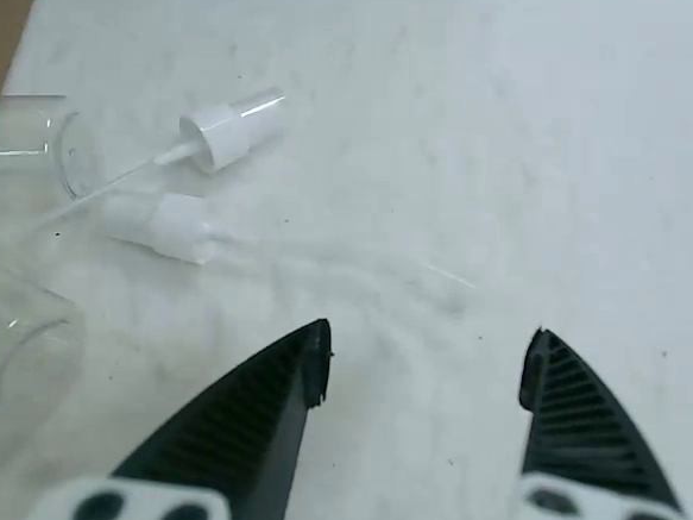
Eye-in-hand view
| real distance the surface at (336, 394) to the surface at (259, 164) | 3.9 in |
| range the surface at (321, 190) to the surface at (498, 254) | 2.9 in |
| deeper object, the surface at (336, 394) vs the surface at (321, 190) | The surface at (321, 190) |
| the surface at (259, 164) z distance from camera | 8.7 in |
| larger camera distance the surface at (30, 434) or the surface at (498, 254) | The surface at (498, 254) |
